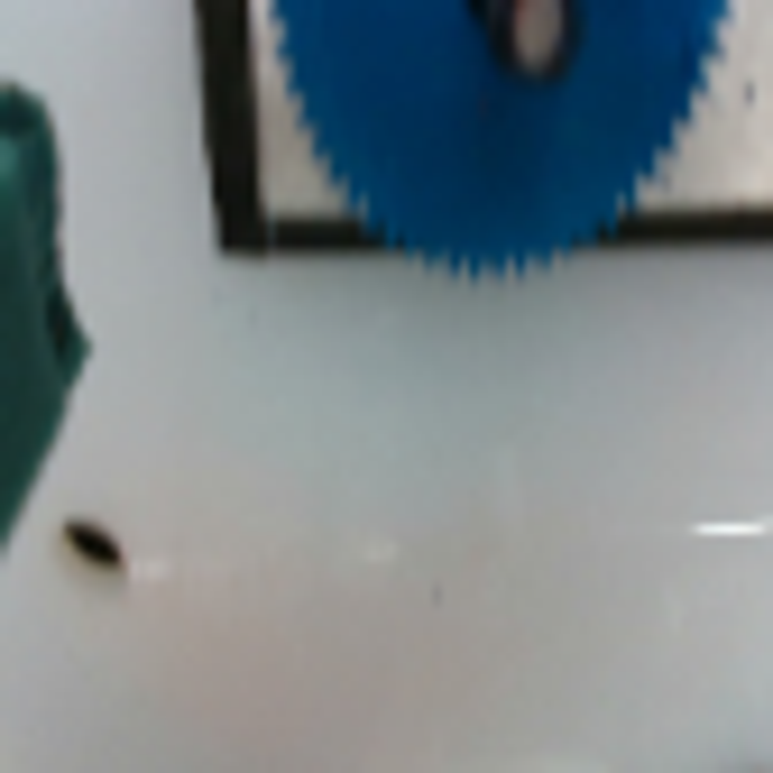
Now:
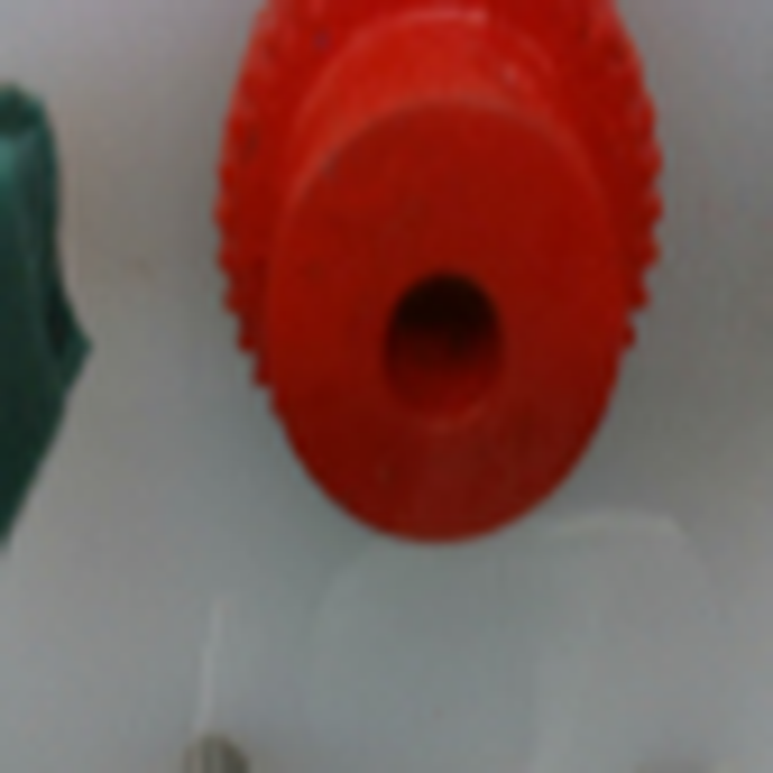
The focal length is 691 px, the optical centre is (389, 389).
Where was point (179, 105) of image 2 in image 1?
out of view
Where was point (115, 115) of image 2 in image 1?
out of view
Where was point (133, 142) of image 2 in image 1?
out of view
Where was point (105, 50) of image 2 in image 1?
out of view
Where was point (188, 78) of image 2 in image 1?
out of view
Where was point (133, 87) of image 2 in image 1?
out of view
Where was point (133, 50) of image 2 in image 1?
out of view
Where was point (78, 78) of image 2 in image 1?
out of view
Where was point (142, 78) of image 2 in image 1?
out of view
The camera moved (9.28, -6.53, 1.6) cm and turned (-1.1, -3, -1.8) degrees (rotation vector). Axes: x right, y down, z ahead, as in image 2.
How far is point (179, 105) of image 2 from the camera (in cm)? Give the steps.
Match in image 1: out of view, so can't triangulate
Estimated depth ≈ 16.6 cm
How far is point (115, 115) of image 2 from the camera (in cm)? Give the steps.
Match in image 1: out of view, so can't triangulate
Estimated depth ≈ 16.9 cm
